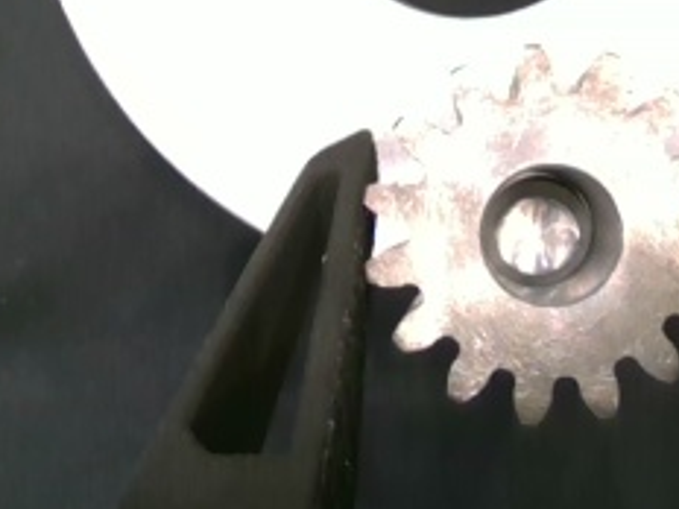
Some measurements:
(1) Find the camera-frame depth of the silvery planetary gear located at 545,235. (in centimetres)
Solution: 11.1
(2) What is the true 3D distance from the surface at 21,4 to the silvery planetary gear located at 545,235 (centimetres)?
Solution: 10.5
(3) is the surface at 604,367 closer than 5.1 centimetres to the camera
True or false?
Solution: False
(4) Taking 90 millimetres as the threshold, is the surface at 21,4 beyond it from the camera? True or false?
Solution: True
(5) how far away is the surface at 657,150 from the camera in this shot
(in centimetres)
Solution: 10.0
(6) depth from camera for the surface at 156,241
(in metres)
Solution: 0.174
